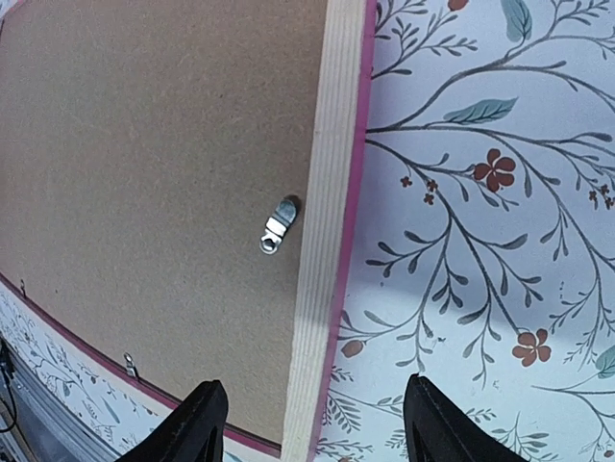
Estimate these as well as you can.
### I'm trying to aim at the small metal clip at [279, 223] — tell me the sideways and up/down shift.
14mm to the left and 31mm up to line up with the small metal clip at [279, 223].

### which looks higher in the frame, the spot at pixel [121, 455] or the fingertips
In the frame, the fingertips appear higher than the spot at pixel [121, 455].

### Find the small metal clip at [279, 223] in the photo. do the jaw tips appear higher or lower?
The jaw tips are lower in the photo.

